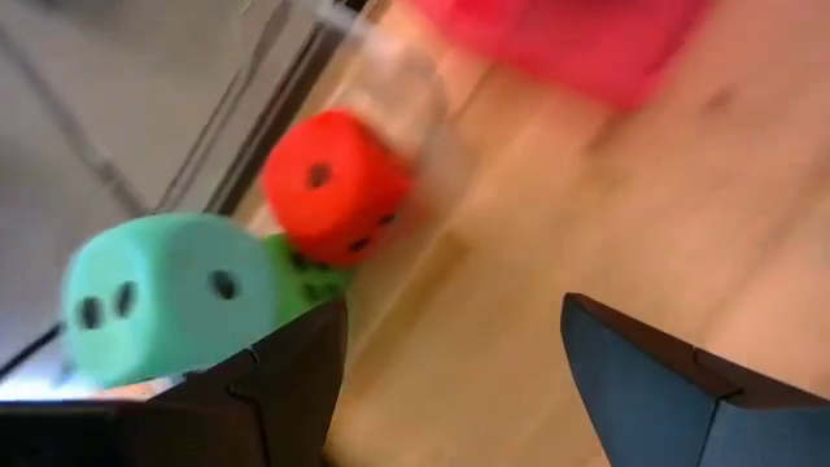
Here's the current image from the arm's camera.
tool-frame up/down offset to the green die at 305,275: 0.068 meters down
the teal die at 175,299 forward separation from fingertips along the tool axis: 0.086 meters
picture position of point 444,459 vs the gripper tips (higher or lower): lower
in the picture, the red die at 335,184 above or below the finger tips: above
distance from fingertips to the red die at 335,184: 0.167 meters
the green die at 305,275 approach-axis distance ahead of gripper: 0.166 meters
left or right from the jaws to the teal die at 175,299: left
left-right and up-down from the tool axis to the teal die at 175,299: 0.130 meters left, 0.044 meters down
